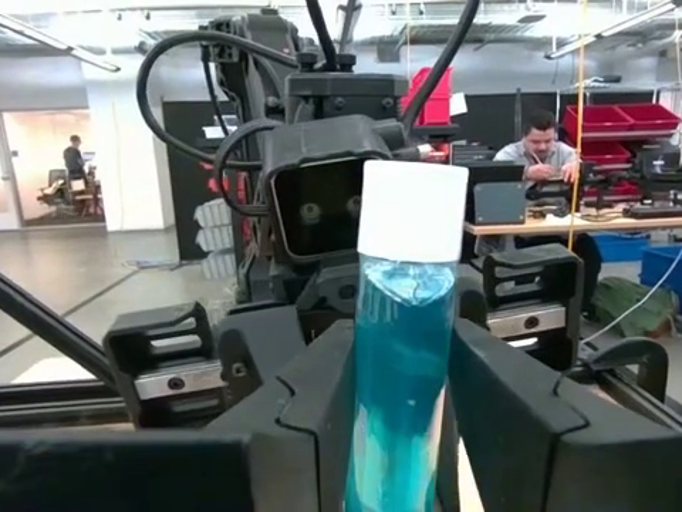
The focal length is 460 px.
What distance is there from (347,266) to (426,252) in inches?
3.95

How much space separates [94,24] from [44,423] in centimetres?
498.2

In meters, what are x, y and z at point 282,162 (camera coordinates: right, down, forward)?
(-0.021, -0.033, 0.165)

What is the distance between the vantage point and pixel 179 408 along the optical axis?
0.188m

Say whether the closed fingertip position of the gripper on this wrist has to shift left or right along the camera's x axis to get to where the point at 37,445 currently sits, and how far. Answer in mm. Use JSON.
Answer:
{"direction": "left", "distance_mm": 37}

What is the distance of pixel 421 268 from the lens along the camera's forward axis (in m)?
0.090

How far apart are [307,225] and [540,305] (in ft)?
0.325

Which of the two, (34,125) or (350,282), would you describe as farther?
(34,125)

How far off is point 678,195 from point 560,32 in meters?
2.978

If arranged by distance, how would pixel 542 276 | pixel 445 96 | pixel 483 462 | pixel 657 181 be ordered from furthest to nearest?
pixel 657 181, pixel 445 96, pixel 542 276, pixel 483 462

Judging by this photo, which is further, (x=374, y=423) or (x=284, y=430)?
(x=374, y=423)

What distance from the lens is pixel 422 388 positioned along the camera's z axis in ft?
0.301

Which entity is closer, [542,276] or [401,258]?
[401,258]

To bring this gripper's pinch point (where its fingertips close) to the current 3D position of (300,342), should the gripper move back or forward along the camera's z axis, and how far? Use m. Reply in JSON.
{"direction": "forward", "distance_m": 0.047}

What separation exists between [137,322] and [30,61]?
5678 millimetres

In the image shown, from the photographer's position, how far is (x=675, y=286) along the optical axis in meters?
2.648

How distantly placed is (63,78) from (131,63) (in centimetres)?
69.3

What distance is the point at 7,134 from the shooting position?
15.665ft

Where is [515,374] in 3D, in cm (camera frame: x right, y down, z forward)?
(2.9, 1.9, 7.4)

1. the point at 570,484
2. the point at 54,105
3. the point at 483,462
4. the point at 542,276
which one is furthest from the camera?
the point at 54,105

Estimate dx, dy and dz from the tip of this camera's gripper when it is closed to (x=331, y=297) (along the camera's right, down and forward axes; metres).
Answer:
(-0.018, -0.003, 0.072)

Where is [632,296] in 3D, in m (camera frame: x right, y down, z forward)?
(1.707, 0.237, 2.610)

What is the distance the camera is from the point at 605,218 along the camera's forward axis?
84.59 inches

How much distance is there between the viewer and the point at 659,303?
2527mm

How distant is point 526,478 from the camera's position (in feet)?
0.216

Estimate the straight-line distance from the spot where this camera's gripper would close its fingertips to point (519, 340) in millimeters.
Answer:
99

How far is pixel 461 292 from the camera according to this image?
0.159m
